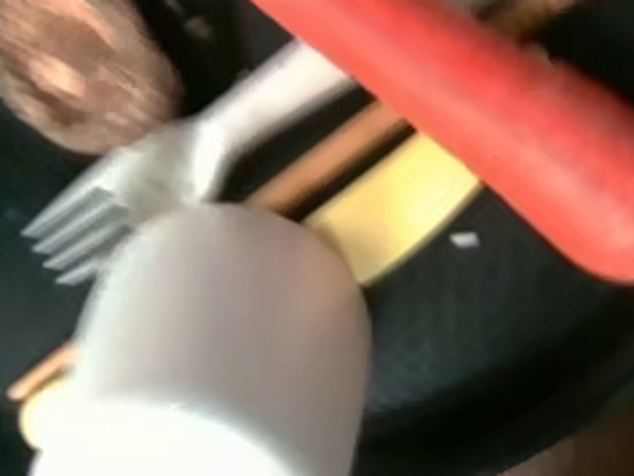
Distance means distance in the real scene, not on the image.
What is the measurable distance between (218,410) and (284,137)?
0.097 metres

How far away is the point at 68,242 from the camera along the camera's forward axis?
0.792ft

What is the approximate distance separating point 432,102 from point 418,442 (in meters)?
0.091

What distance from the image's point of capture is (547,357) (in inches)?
8.80

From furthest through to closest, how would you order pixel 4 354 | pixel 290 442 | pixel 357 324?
1. pixel 4 354
2. pixel 357 324
3. pixel 290 442

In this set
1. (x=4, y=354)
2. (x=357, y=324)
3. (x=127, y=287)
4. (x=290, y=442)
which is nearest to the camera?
(x=290, y=442)

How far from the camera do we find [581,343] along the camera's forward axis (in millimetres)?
219

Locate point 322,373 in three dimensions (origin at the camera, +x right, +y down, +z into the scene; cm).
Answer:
(0.1, 2.7, 17.2)

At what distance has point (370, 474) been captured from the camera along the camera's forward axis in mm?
228

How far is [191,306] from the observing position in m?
0.170

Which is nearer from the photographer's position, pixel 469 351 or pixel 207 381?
pixel 207 381

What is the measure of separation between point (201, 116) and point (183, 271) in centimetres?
5.5

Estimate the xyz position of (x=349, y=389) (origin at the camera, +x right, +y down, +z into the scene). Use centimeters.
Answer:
(0.7, 3.3, 18.6)

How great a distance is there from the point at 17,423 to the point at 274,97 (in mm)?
126

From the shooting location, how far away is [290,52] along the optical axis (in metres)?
0.215

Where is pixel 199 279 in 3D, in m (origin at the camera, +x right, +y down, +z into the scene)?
(-0.025, 0.009, 0.180)

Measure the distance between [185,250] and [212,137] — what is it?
0.038 meters

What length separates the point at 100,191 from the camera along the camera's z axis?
23.2 cm

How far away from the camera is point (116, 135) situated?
0.215m

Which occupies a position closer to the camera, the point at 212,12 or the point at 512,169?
the point at 512,169

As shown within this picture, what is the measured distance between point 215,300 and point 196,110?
0.239ft

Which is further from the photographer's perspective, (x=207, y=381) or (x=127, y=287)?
(x=127, y=287)

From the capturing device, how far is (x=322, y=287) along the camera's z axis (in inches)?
7.94
